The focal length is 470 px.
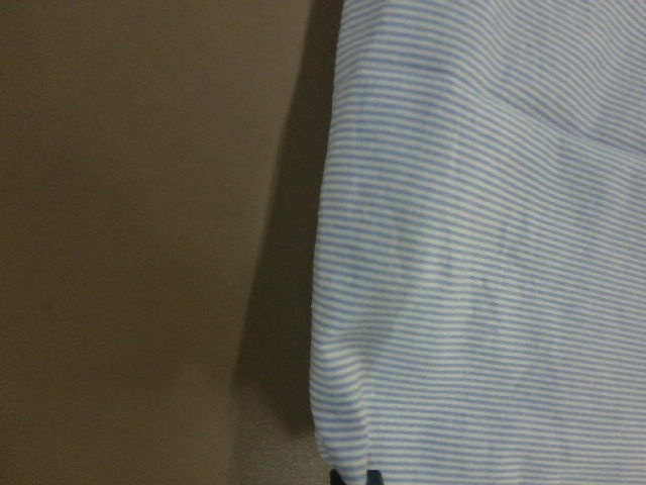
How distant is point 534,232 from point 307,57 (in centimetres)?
10.0

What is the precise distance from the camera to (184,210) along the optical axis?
14.8 centimetres

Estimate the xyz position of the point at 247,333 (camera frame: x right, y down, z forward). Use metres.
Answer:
(-0.025, 0.029, 0.156)

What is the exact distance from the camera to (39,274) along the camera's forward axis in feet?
0.454

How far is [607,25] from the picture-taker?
0.579 ft

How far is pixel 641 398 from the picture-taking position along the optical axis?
0.190 meters

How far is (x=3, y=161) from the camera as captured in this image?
13.4 centimetres

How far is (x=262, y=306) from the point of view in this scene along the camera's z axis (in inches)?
6.17

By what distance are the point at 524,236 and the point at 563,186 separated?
0.028 meters

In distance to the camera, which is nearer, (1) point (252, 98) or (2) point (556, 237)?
(1) point (252, 98)

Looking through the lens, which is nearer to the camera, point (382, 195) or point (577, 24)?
point (382, 195)

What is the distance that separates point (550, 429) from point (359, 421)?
84 mm

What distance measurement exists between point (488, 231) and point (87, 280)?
12.8 cm

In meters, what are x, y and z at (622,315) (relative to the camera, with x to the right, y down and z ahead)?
(0.118, 0.028, 0.185)

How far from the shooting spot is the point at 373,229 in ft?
0.455

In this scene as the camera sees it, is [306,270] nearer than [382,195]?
No

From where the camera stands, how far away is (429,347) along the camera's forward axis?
0.150 m

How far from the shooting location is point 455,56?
0.143 meters

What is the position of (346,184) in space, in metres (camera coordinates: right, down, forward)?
(0.007, -0.018, 0.136)

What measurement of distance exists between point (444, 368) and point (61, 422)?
0.395ft

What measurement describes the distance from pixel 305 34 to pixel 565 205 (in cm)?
11.3
